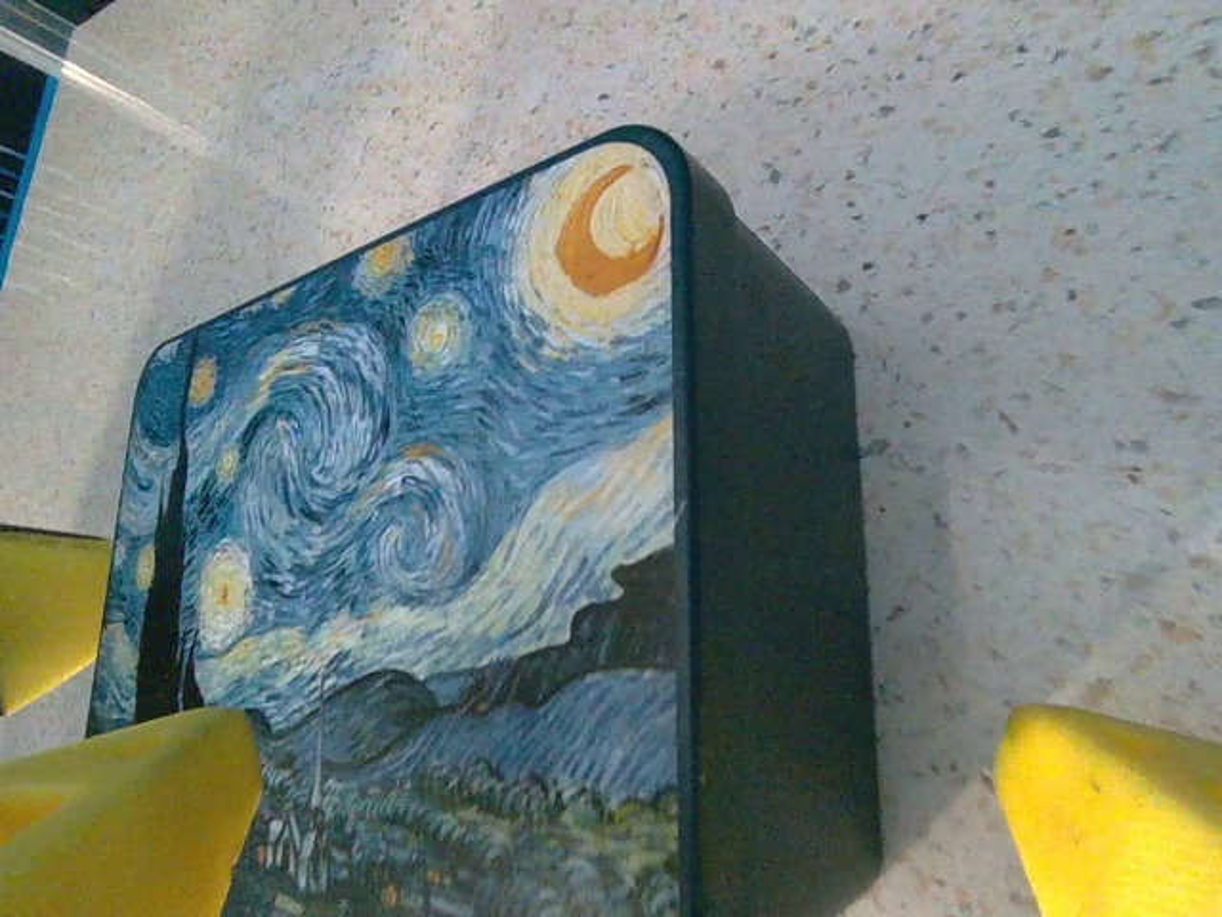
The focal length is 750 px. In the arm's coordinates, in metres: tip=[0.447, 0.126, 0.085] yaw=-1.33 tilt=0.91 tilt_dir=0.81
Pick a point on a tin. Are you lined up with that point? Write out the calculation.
Tin: pixel (440, 535)
Where the gripper would land if lowered straight down: (625, 743)
Offset right in the image: about -0.035 m
Offset up in the image: about 0.029 m
Image right, in the arm's axes = (cos(yaw), sin(yaw)) = (cos(-1.33), sin(-1.33)) = (0.238, -0.971)
Image up, in the arm's axes = (-sin(yaw), cos(yaw)) = (0.971, 0.238)
Move = offset right * image right + offset up * image up = -0.035 * (0.238, -0.971) + 0.029 * (0.971, 0.238) = (0.020, 0.041) m
New position = tip + move = (0.447, 0.126) + (0.020, 0.041) = (0.467, 0.167) m
Distance to move = sqrt(0.020^2 + 0.041^2) = 0.046 m
Lined up (within 0.02 m)? 0.046 >= 0.02, so no
